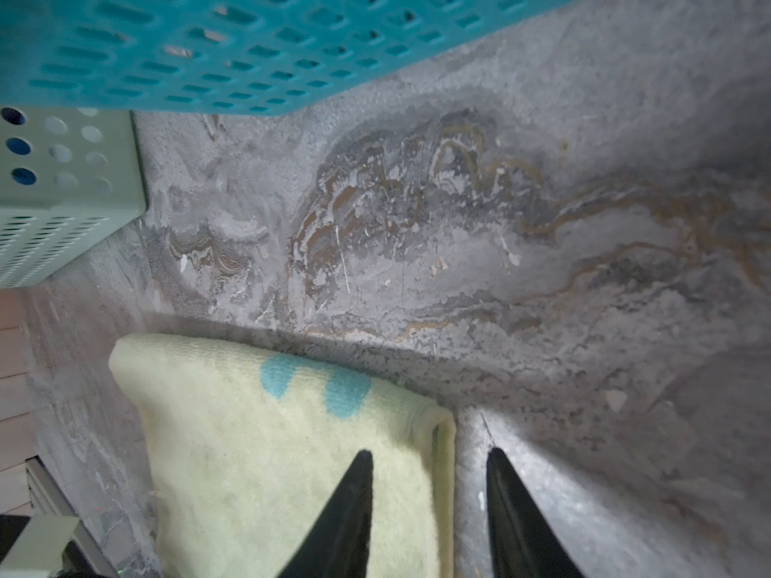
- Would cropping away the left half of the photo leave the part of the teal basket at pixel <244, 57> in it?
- no
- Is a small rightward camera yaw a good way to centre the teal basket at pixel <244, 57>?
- no
